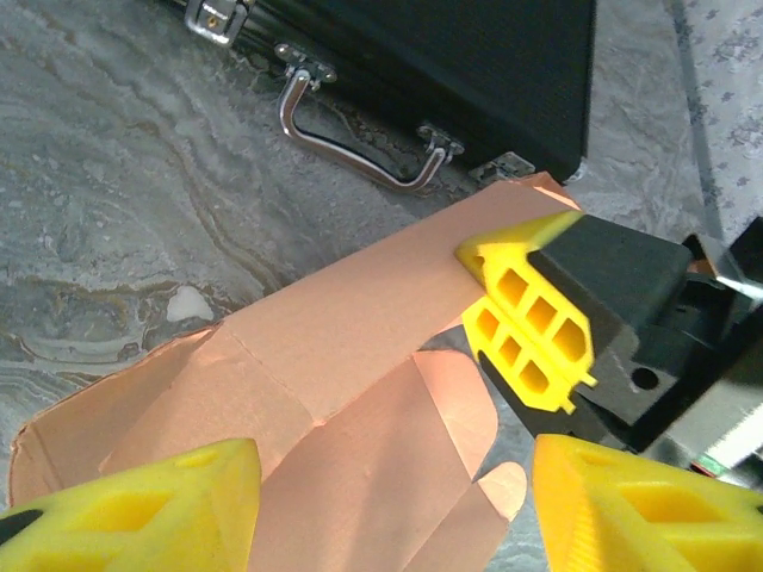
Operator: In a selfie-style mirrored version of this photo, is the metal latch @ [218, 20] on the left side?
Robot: no
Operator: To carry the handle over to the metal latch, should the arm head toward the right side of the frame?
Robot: no
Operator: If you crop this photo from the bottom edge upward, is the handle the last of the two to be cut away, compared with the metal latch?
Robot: no
